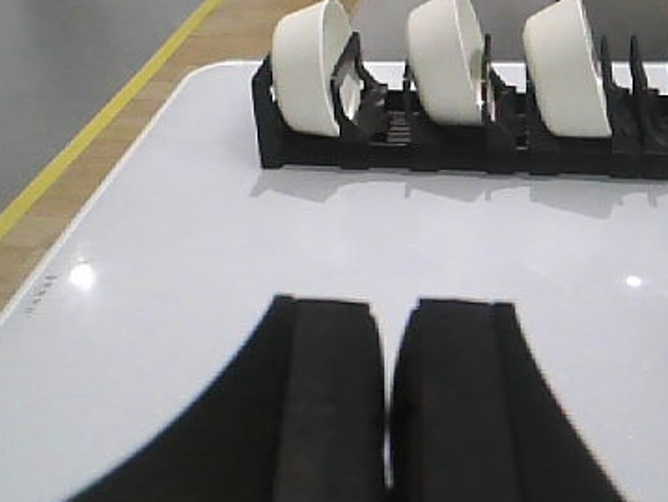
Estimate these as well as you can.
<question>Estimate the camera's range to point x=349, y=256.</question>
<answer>around 64.2 cm</answer>
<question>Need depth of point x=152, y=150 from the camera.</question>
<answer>around 79.1 cm</answer>
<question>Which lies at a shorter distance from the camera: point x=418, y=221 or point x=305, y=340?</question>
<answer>point x=305, y=340</answer>
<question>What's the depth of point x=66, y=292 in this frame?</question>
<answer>around 63.5 cm</answer>
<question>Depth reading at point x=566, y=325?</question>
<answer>around 56.5 cm</answer>
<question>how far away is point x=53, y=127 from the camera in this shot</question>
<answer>around 270.4 cm</answer>
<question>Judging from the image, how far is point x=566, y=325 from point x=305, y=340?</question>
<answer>around 48.4 cm</answer>
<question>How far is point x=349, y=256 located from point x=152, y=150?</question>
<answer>around 24.1 cm</answer>
